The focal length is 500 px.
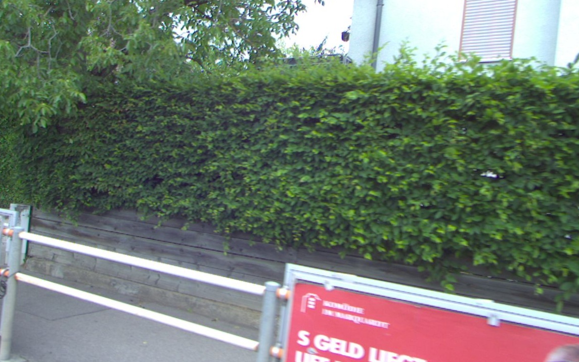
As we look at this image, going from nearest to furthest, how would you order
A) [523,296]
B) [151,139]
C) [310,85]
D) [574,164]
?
[574,164] < [523,296] < [310,85] < [151,139]

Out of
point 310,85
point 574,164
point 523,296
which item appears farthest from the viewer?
point 310,85

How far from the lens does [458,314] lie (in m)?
4.78

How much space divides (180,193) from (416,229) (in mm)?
2566

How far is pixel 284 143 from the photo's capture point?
5.11m

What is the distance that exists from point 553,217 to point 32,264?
20.1 ft

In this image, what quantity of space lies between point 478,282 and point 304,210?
1671mm

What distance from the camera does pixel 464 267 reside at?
4.79m

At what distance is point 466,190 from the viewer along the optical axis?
450 cm

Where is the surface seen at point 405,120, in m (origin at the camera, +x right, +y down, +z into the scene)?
(1.03, -0.53, 4.77)

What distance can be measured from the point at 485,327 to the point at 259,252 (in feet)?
7.42

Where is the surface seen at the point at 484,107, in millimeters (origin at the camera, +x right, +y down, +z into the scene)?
(1612, -590, 4536)

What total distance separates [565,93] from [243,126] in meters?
2.83

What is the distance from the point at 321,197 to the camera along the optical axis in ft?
16.2

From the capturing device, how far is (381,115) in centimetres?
485

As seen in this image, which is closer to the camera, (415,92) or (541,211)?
(541,211)

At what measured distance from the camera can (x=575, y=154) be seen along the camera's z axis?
421cm

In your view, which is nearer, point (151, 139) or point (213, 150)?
point (213, 150)

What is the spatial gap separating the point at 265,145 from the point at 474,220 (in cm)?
208

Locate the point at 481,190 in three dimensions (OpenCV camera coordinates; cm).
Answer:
(159, 8, 450)

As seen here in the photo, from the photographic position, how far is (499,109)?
177 inches

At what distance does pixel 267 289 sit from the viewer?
5.42 meters

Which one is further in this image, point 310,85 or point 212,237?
point 212,237
